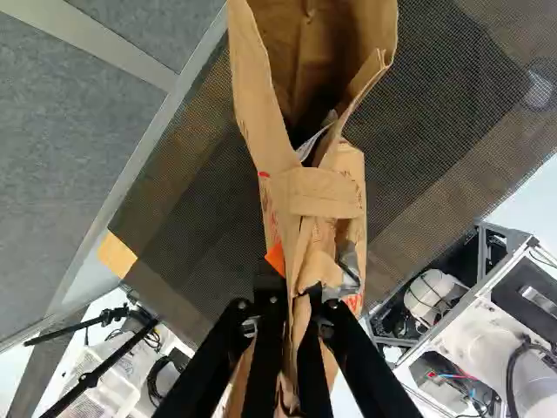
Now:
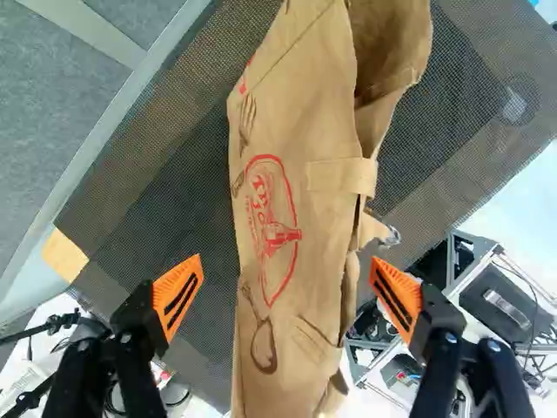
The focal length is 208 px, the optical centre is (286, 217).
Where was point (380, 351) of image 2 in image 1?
[408, 348]
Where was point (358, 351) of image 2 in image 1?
[385, 348]
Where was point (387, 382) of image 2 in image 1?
[417, 381]
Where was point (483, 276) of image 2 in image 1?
[517, 271]
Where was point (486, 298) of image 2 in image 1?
[522, 294]
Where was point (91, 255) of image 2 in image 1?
[139, 254]
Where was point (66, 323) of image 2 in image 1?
[116, 316]
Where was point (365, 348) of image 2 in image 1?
[393, 345]
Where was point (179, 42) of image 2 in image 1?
[205, 63]
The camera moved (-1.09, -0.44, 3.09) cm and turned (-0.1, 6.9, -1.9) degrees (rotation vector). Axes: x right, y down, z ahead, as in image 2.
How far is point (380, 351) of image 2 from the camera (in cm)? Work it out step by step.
Match in image 1: (408, 348)
Lens distortion: small
Corrected for the turn = (408, 348) rotated by (0.1, -6.9, 1.9) degrees = (372, 343)
Disparity in x = 372 - 380 = -8 px, too small to triangulate
Depth by eye ≈ 60.9 cm
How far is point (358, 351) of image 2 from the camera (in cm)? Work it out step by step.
Match in image 1: (385, 348)
Lens distortion: small
Corrected for the turn = (385, 348) rotated by (0.1, -6.9, 1.9) degrees = (352, 344)
Disparity in y = 344 - 351 = -7 px, too small to triangulate
Depth by eye ≈ 67.7 cm
